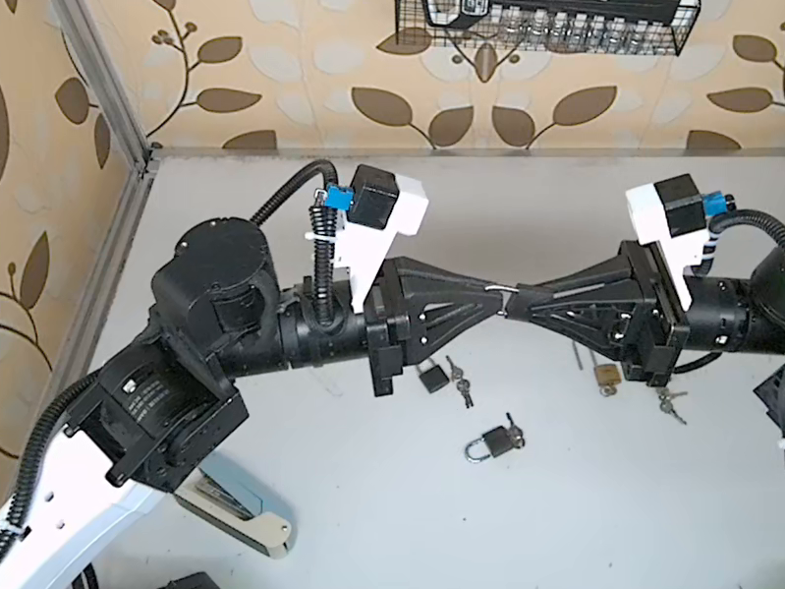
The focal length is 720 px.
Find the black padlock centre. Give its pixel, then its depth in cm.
(502, 439), 90.6 cm
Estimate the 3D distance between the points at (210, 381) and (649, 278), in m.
0.313
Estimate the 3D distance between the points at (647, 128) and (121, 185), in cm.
91.4
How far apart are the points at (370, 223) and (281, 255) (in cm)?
6.0
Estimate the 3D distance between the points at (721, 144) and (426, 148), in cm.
50.9
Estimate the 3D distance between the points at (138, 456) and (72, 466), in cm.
4.1
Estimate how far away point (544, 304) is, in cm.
53.1
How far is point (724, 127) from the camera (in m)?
1.225
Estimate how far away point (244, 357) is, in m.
0.480
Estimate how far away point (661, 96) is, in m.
1.179
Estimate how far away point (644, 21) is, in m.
0.872
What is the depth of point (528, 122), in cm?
122.3
